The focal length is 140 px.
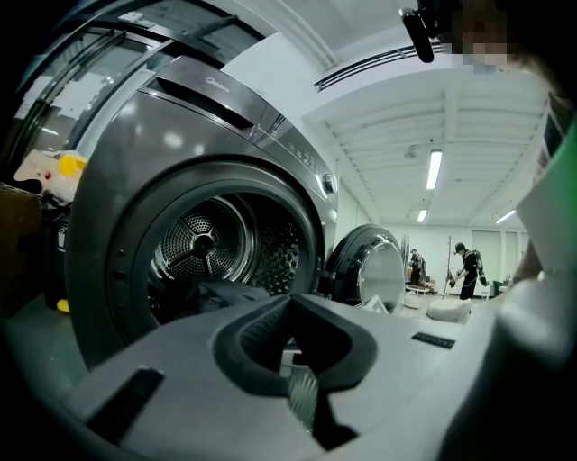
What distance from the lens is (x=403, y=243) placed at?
1.931 m

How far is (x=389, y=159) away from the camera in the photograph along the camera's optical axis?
7.121 ft

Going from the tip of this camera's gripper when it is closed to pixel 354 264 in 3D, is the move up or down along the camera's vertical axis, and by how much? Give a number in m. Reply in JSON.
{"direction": "down", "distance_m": 0.050}

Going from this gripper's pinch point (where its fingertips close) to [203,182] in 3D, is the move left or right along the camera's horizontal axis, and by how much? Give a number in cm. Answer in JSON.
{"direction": "left", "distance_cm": 12.8}

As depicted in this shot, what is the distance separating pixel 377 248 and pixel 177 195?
0.518 metres

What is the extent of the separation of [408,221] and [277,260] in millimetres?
5991

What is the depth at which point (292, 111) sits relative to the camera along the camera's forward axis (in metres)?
1.472

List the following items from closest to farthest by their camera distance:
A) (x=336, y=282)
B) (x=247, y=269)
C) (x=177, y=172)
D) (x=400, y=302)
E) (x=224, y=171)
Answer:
(x=177, y=172)
(x=224, y=171)
(x=336, y=282)
(x=400, y=302)
(x=247, y=269)

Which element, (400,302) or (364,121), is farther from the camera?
(364,121)

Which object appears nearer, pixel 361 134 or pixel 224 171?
pixel 224 171

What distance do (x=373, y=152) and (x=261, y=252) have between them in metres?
2.777

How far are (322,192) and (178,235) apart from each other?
1.960 ft

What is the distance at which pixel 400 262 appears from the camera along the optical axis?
0.465m

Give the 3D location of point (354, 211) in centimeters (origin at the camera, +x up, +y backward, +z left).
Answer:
(52.4, -352.2, -180.6)

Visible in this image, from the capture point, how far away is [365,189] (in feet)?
11.362

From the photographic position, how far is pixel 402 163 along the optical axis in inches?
83.20

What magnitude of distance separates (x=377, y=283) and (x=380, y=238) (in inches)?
6.22

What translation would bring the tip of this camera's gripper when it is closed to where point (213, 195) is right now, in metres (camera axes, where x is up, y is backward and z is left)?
(0.104, -0.073, 0.119)

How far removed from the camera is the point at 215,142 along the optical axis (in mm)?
159

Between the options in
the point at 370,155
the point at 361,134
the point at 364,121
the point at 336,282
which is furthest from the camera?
the point at 370,155

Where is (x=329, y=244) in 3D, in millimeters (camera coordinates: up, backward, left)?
(-46, -423, -129)

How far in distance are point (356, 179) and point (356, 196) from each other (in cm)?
58.5

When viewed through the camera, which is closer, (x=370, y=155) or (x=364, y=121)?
(x=364, y=121)

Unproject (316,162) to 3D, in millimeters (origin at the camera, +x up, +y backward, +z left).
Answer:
(184, -344, -75)

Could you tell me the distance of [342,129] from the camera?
1.869 metres

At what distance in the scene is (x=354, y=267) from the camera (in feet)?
1.239

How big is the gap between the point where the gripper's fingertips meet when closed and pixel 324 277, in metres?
0.301
